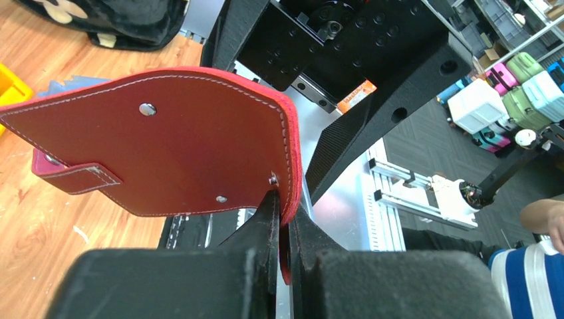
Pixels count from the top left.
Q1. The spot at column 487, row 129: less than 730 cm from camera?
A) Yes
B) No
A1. A) Yes

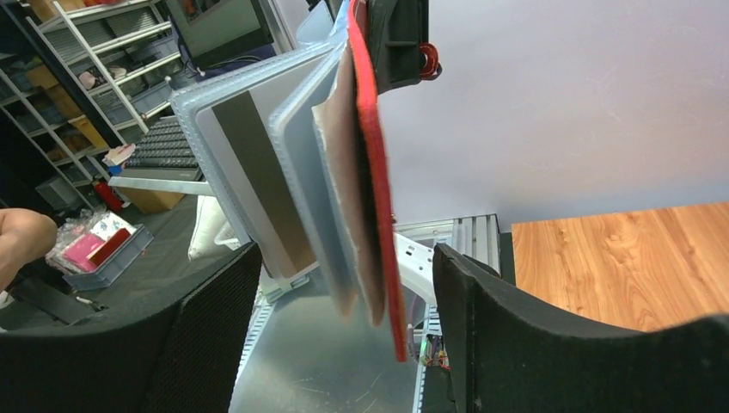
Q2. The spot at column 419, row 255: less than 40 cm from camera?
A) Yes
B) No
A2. B) No

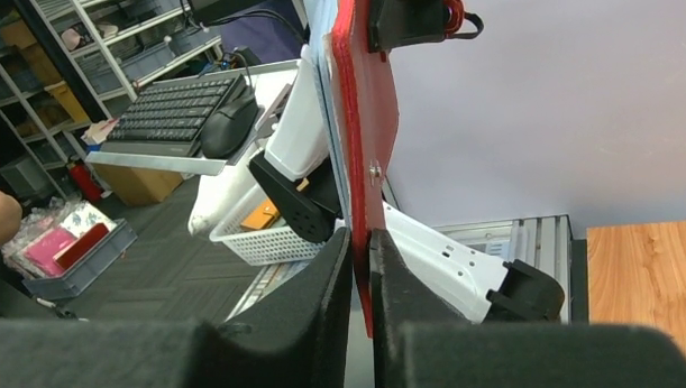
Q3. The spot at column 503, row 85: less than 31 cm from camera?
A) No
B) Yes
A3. A) No

